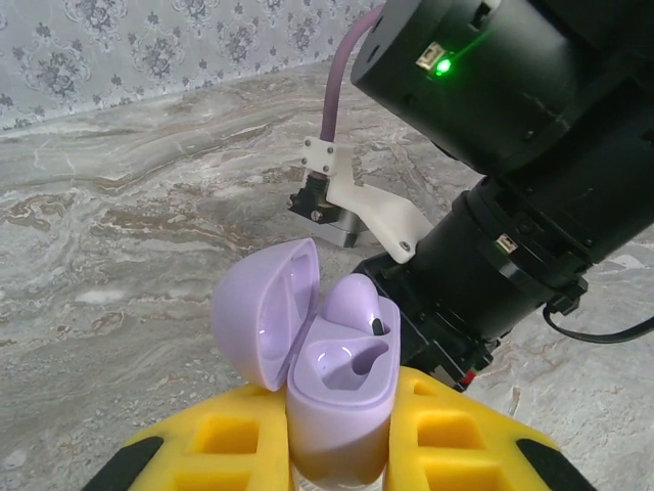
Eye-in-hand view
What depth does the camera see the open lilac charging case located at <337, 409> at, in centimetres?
~6.6 centimetres
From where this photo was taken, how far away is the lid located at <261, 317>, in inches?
~2.7 inches
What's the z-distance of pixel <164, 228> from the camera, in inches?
~14.2 inches
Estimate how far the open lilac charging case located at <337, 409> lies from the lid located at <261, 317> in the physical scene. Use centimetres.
~2.0 centimetres
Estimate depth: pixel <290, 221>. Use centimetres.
~39.0 centimetres
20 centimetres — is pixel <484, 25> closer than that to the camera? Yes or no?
yes
